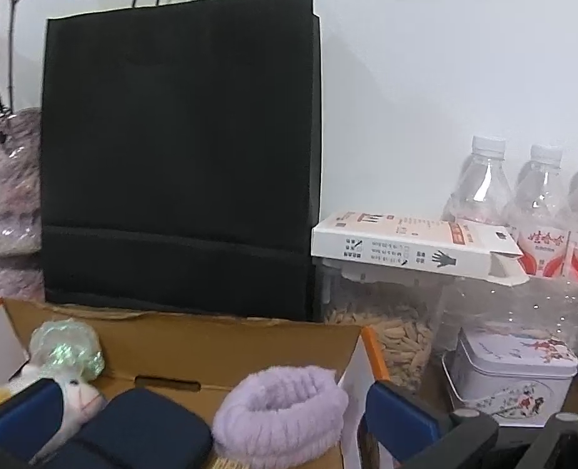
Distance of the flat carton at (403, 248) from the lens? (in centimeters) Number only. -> 32.0
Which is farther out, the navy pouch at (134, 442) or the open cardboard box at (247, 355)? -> open cardboard box
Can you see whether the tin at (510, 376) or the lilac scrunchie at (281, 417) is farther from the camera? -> tin
